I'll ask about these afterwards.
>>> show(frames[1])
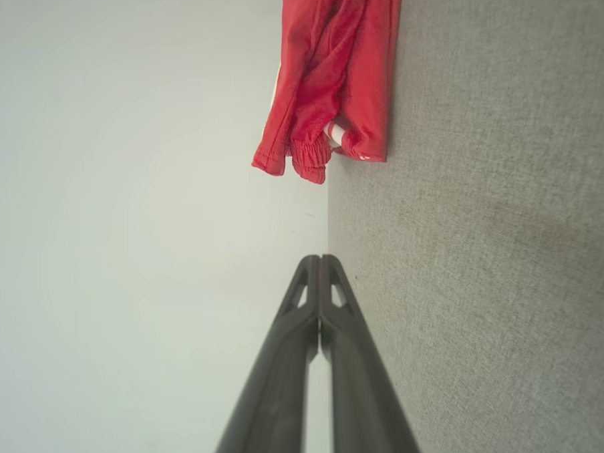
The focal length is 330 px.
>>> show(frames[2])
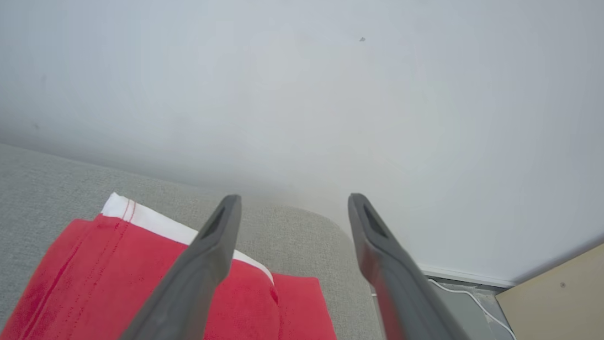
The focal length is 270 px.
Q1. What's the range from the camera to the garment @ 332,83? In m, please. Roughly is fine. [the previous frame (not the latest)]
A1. 0.19m

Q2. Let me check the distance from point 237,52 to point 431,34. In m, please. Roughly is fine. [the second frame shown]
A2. 0.23m

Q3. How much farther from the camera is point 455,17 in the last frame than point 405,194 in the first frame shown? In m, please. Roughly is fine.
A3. 0.10m

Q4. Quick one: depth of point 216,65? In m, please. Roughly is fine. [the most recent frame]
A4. 0.33m

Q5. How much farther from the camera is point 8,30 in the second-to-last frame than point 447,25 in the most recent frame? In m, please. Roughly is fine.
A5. 0.12m

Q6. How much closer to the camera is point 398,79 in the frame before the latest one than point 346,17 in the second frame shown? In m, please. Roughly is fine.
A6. 0.10m

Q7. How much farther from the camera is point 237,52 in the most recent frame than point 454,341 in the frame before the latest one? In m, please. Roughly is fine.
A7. 0.17m

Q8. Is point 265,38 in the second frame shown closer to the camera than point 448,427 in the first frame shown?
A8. no

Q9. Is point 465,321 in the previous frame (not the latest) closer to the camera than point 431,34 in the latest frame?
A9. yes

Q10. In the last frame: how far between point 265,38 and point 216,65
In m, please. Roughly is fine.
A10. 0.07m

